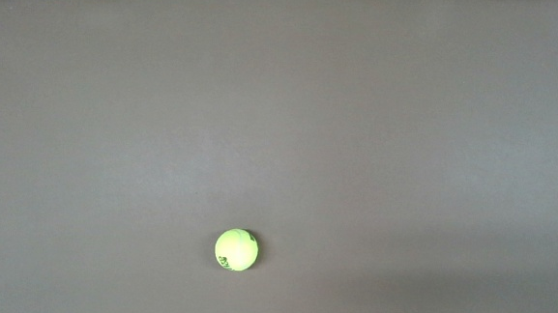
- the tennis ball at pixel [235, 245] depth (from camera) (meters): 0.59
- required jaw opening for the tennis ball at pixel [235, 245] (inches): 3
